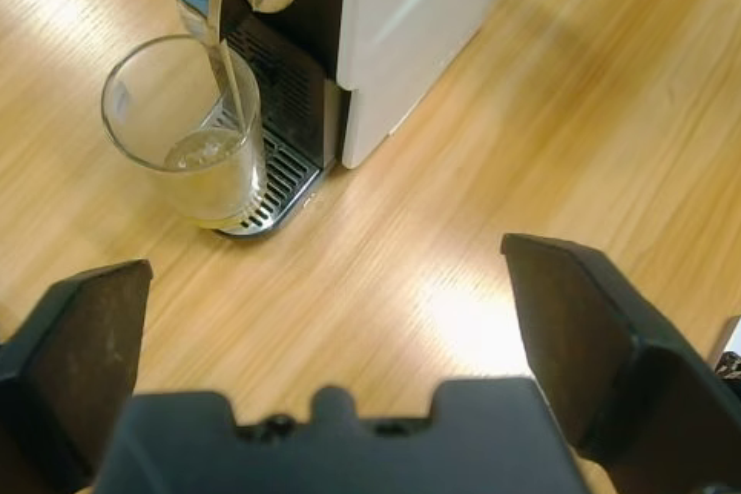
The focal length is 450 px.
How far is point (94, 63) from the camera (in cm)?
33.4
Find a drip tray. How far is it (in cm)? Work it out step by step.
Position in the image: (290, 174)
Opposite edges: (254, 237), (294, 149)
Size in the image = sqrt((294 - 254)^2 + (237 - 149)^2) = 97 px
True size ≈ 6.6 cm
Depth = focal length * true size / size in the image = 450 * 6.6 / 97 = 30.6 cm
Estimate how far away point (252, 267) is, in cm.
30.6
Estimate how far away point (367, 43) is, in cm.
19.6
